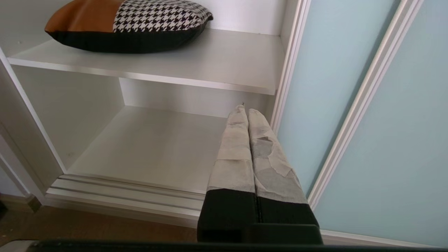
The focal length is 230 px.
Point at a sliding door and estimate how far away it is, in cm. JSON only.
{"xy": [332, 105], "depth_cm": 50.5}
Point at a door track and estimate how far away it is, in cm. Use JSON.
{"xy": [126, 196], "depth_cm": 81.1}
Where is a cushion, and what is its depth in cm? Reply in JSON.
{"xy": [129, 24], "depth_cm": 58.3}
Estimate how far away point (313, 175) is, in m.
0.653
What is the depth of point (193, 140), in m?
1.025
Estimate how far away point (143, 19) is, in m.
0.582
